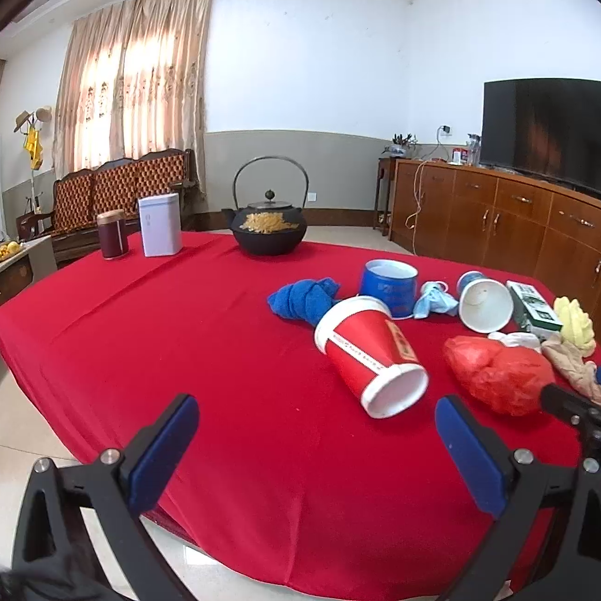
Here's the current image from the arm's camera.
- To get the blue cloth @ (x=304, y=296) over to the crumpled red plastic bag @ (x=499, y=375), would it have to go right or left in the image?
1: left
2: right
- 2
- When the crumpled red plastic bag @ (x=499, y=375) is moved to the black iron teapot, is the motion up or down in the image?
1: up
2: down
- 1
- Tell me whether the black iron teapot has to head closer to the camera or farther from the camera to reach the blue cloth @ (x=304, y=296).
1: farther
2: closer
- 2
